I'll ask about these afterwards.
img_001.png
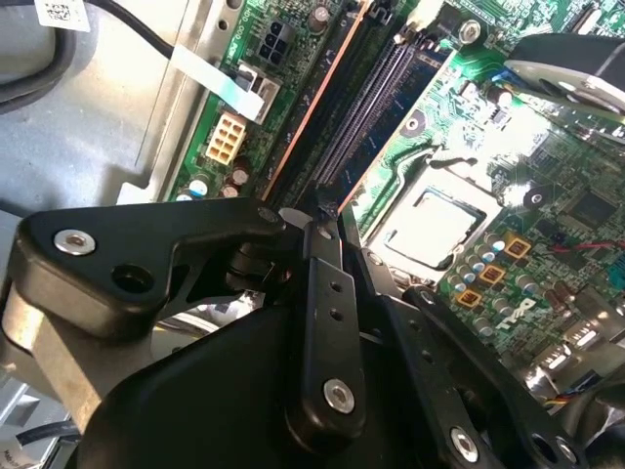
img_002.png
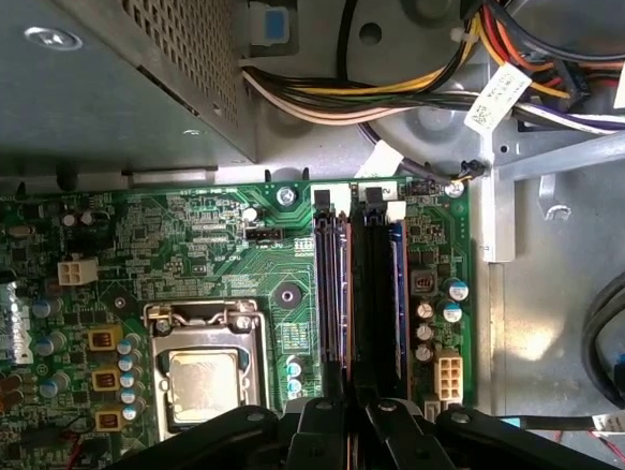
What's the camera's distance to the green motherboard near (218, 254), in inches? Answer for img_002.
Estimated at 7.3 inches.
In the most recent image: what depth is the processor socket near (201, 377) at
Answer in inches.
About 7.2 inches.
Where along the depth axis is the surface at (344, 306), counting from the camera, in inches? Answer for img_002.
Its depth is about 6.4 inches.
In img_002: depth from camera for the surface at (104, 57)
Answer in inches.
Around 2.5 inches.
